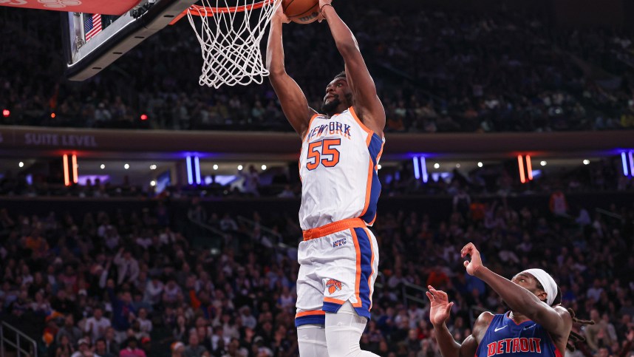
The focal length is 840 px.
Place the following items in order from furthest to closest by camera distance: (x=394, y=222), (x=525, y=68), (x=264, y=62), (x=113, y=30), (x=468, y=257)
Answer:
(x=525, y=68), (x=394, y=222), (x=468, y=257), (x=264, y=62), (x=113, y=30)

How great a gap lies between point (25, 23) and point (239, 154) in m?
6.88

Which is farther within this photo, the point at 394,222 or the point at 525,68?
the point at 525,68

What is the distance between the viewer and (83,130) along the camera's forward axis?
21359mm

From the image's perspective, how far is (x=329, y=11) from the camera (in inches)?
178

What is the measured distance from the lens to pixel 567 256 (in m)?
20.1

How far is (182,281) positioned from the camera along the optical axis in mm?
15766

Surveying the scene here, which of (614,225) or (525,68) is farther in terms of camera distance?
(525,68)

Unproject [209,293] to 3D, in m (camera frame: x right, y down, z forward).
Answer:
(-1.95, 2.09, 15.16)

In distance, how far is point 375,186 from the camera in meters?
4.46

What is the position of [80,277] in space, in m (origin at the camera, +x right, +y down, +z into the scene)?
(-4.16, 1.74, 14.75)

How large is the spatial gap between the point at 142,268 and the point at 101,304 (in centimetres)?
172

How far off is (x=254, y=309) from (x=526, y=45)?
17792 mm

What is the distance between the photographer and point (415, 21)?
30.0 metres

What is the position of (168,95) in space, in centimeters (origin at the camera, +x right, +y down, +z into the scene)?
(-389, -217, 2197)

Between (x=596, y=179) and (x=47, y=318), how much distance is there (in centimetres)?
1816

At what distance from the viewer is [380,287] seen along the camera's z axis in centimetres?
1706

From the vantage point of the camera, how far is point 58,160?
73.9 ft

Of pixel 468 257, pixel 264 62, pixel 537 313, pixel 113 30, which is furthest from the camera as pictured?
pixel 468 257

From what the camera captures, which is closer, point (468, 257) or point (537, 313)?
point (537, 313)

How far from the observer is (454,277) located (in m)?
17.9

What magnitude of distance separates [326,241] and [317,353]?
1.85 feet

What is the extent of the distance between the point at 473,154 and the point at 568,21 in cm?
1032
